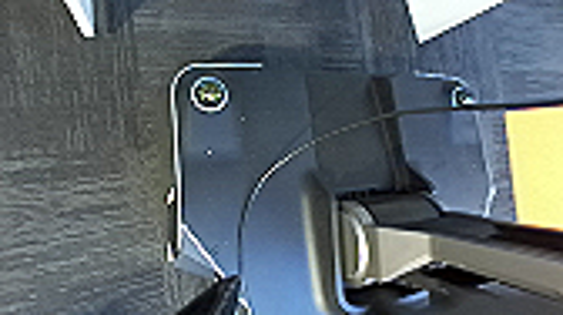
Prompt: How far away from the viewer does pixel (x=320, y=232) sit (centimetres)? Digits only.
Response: 46.7

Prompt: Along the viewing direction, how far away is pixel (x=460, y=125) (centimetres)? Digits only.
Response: 64.5

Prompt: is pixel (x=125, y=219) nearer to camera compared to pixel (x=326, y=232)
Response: no

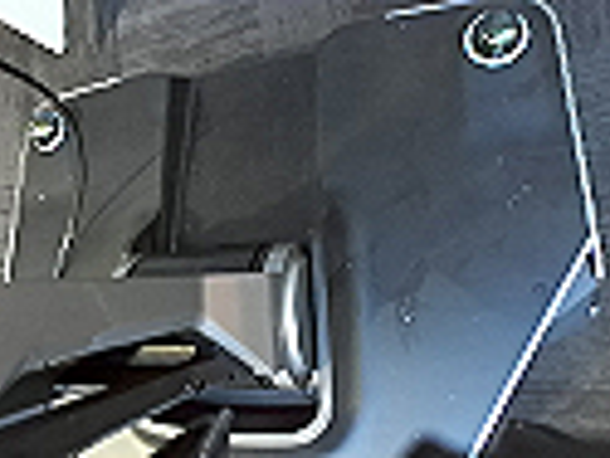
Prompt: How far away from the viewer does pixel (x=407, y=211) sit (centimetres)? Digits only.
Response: 40.0

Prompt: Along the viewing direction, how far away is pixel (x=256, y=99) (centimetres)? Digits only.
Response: 52.3

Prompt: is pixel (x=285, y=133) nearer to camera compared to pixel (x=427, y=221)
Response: no

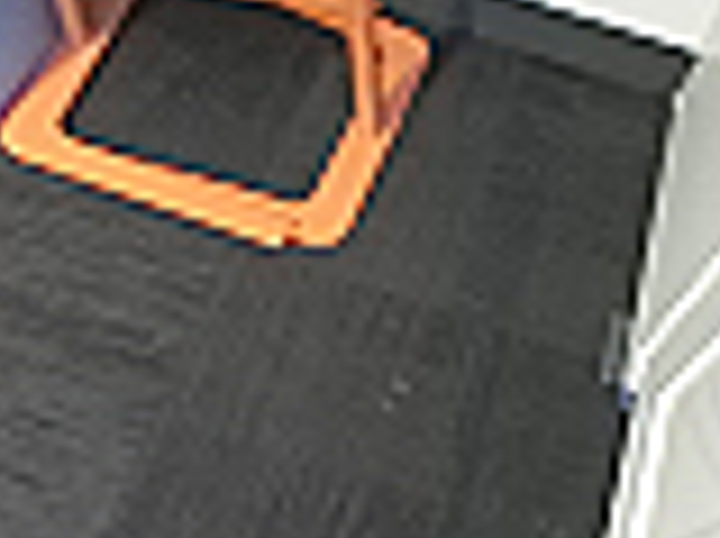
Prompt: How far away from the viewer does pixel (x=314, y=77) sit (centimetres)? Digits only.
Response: 125.7

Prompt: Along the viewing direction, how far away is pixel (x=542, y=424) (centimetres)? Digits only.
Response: 101.1

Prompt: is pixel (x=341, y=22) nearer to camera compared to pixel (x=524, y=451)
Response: no

